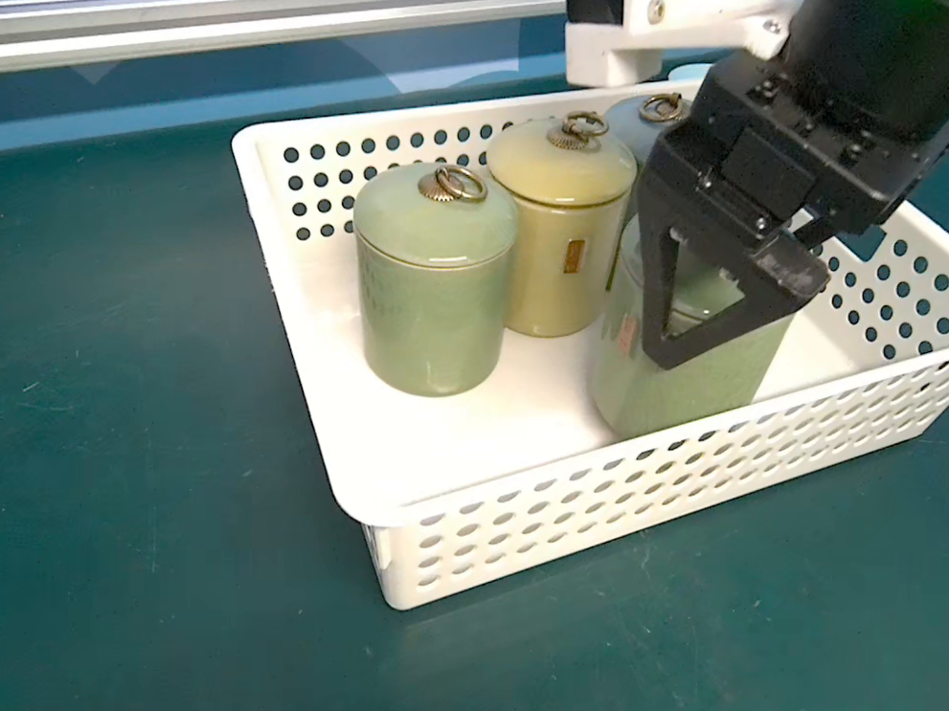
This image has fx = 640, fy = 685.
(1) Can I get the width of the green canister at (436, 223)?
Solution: 7.1 centimeters
